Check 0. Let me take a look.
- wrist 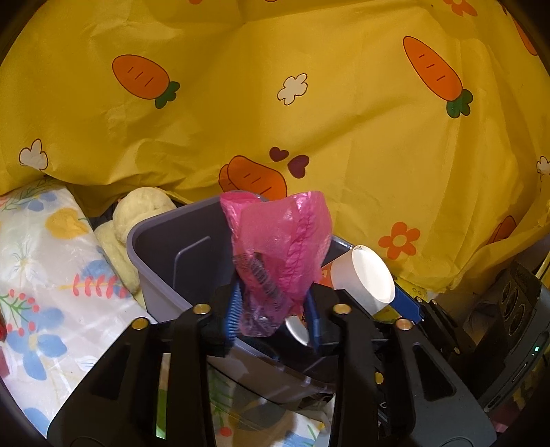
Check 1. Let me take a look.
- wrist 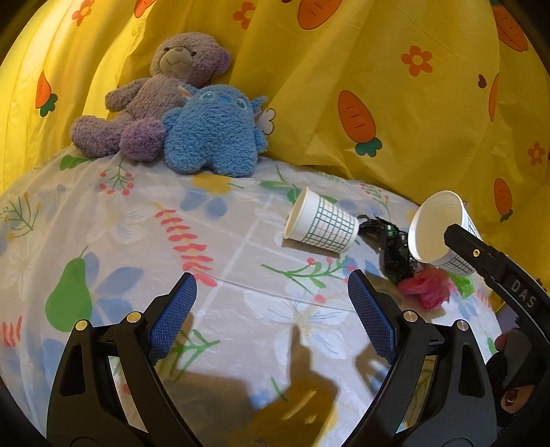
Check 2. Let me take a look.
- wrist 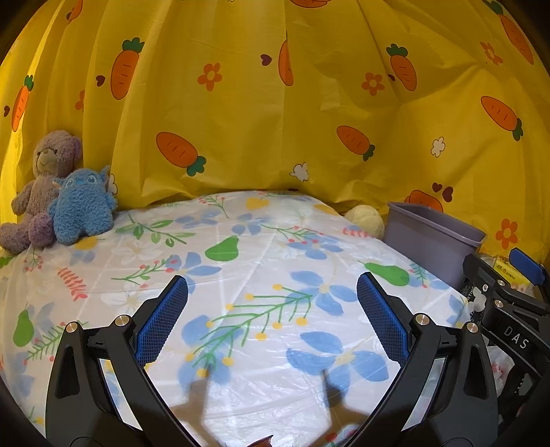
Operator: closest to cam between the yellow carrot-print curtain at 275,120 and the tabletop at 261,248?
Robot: The closer one is the tabletop.
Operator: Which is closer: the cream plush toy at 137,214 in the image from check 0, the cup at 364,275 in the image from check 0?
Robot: The cup is the nearer one.
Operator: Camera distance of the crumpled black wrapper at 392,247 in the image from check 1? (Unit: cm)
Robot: 25.8 cm.
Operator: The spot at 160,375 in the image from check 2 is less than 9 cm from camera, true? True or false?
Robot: false
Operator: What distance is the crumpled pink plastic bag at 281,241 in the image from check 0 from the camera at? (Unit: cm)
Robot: It's roughly 7.5 cm from the lens.
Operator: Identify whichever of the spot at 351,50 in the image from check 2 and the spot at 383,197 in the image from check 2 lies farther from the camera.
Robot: I'd go with the spot at 383,197 in the image from check 2.
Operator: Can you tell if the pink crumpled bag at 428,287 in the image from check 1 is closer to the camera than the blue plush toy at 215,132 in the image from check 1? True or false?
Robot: true
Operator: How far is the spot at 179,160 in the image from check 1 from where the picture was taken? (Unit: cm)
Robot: About 29.7 cm from the camera.
